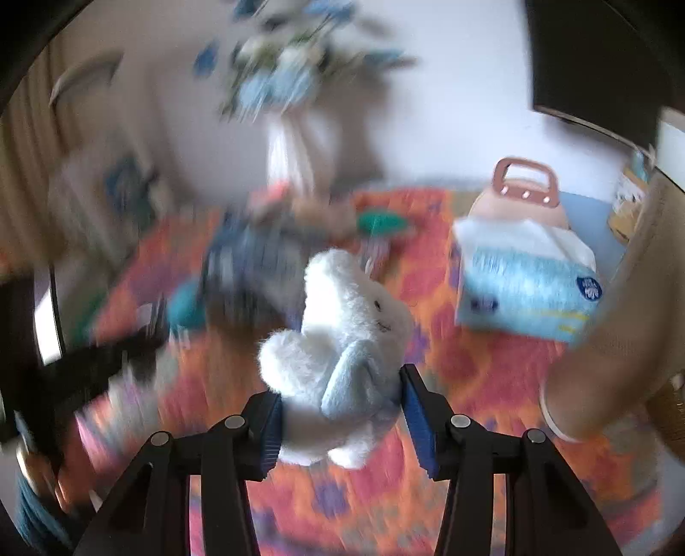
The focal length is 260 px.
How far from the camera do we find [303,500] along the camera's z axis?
13.1 cm

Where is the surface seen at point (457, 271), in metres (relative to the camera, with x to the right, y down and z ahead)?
(0.110, -0.030, 0.240)

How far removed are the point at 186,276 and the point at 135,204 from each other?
34.9cm

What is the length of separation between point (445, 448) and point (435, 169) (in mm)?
452

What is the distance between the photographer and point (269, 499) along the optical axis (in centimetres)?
13.2

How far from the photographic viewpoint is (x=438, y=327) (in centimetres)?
20.4

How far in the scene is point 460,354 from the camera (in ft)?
0.60

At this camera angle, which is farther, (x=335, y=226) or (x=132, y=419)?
(x=335, y=226)

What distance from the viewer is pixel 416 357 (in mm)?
190

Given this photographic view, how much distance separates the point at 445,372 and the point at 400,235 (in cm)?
15.7

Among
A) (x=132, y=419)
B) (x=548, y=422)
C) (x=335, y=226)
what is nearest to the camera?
(x=548, y=422)

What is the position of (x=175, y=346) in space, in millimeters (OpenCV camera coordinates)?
(-182, 46, 237)

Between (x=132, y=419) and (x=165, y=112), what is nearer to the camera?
(x=132, y=419)

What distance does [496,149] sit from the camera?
33.9cm

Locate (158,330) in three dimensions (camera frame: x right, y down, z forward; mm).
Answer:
(-155, 23, 178)

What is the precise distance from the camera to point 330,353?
3.86 inches

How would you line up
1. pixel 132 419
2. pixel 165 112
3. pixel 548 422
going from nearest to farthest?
pixel 548 422
pixel 132 419
pixel 165 112

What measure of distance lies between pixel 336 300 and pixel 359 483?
0.12m

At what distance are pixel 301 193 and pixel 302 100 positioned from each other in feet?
0.42

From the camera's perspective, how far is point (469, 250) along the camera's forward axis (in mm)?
176

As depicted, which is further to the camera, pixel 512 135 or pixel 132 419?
pixel 512 135

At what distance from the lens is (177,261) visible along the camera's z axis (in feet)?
1.17

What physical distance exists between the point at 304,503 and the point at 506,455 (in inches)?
5.18
